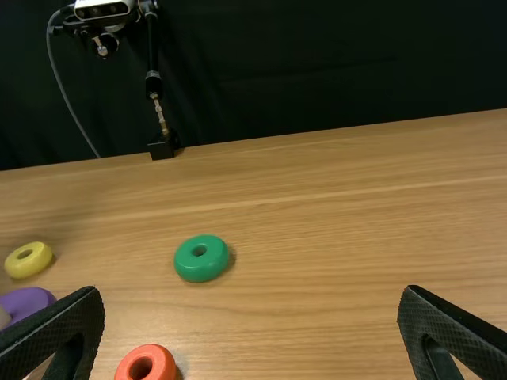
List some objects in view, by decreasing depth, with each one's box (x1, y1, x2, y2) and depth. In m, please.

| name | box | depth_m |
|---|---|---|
| yellow ring | [4, 241, 52, 279] | 0.355 |
| green ring | [173, 234, 229, 283] | 0.312 |
| purple ring | [0, 287, 56, 329] | 0.267 |
| red ring | [114, 344, 176, 380] | 0.226 |

